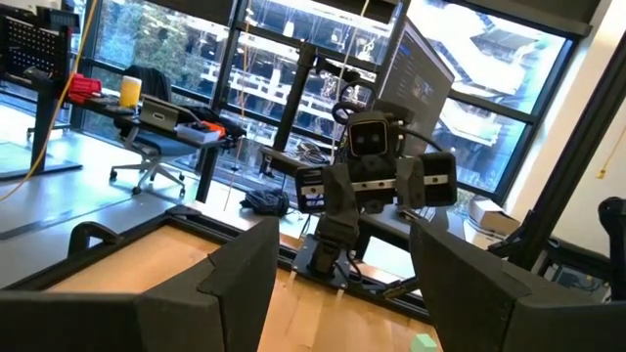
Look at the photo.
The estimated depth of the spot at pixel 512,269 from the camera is 6.9 cm.
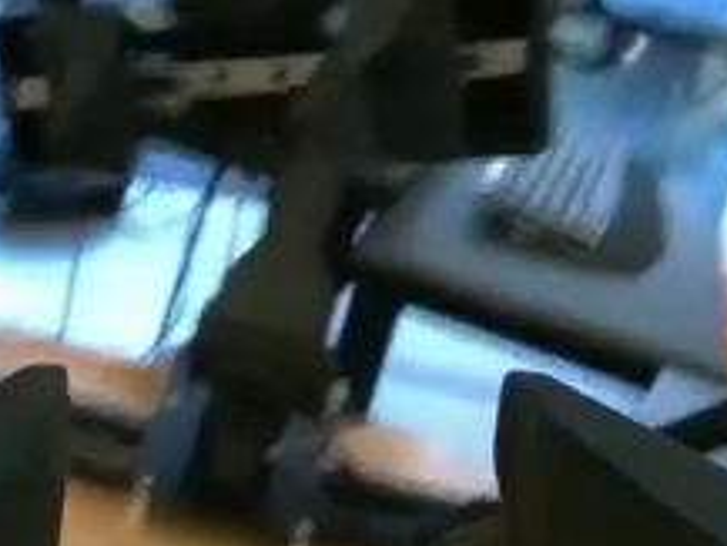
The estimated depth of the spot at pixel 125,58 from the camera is 36.5 cm.
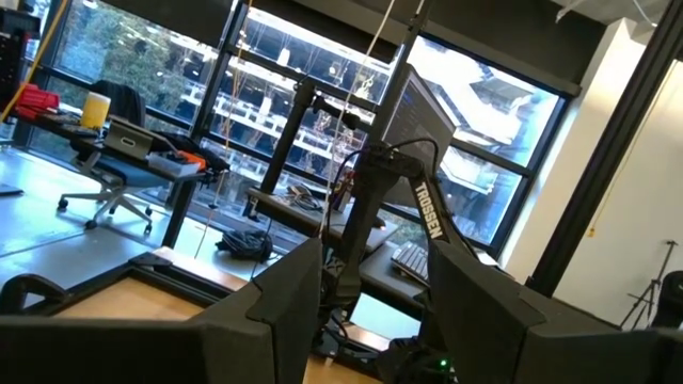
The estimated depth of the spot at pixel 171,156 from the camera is 198.3 cm.
